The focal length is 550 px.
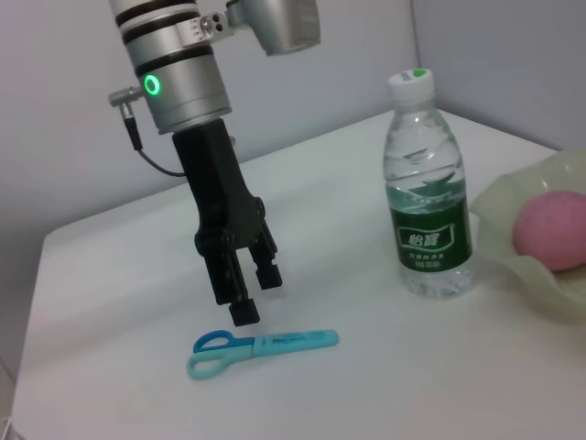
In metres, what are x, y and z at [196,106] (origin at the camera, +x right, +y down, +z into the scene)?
(-0.070, -0.079, 0.381)

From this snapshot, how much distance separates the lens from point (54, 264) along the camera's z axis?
68.3 cm

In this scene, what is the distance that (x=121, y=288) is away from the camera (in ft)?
1.934

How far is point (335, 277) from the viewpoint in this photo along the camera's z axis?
0.511 metres

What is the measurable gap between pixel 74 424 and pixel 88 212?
44.6 centimetres

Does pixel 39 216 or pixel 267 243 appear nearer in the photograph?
pixel 267 243

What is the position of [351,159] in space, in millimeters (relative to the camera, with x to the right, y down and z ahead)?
(71, -84, 751)

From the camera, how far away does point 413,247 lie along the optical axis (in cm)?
42.3

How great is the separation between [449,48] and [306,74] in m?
0.209

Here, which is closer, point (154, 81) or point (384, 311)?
point (154, 81)

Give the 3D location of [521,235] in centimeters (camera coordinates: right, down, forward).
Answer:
(17.1, 1.0, 42.9)

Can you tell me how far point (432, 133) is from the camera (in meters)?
0.391

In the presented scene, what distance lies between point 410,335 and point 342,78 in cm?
54.4

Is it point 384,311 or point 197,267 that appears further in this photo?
point 197,267

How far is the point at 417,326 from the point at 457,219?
0.088 metres

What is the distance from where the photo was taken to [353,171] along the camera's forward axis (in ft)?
2.346

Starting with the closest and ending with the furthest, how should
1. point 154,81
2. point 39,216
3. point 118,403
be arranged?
point 154,81
point 118,403
point 39,216

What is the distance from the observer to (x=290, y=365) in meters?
0.421

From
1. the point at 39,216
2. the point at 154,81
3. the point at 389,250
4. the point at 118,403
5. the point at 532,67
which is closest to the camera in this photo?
the point at 154,81

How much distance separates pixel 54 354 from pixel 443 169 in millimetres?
380

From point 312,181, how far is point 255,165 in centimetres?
13.9

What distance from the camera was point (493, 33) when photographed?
67.2 centimetres

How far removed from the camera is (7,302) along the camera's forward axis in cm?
82.7
